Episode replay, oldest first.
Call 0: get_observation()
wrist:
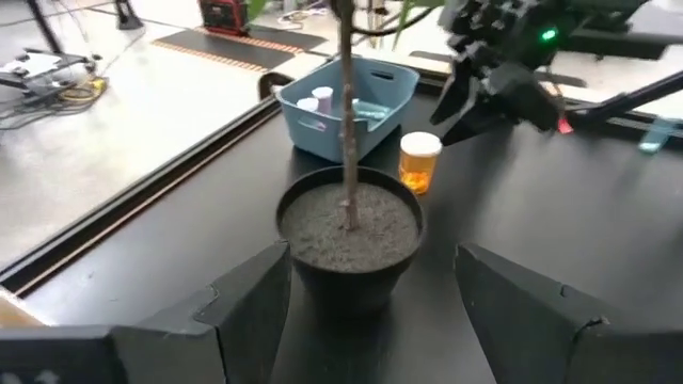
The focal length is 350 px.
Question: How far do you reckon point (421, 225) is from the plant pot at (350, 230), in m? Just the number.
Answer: 0.057

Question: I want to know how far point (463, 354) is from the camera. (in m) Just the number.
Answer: 0.288

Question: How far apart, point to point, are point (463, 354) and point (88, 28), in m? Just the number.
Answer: 4.332

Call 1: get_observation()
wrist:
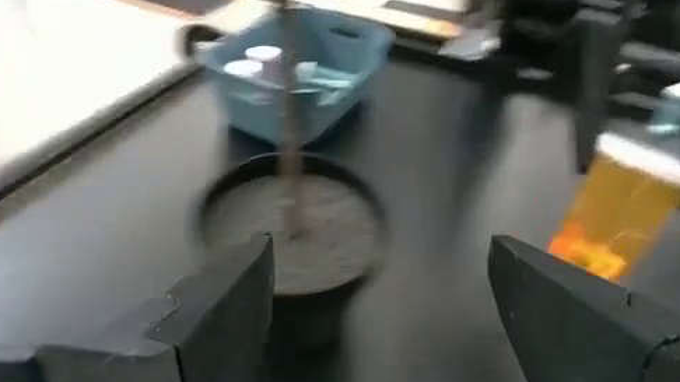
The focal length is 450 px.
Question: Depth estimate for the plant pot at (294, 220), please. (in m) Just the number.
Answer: 0.277

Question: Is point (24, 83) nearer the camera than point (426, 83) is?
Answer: No.

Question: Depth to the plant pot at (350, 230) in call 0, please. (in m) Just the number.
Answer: 0.282

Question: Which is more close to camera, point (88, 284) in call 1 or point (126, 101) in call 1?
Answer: point (88, 284) in call 1

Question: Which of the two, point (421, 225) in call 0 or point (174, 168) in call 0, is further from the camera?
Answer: point (174, 168) in call 0

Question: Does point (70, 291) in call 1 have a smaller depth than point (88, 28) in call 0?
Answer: Yes.

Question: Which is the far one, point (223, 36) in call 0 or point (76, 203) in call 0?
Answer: point (223, 36) in call 0

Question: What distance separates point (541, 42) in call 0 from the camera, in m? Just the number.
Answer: 0.307

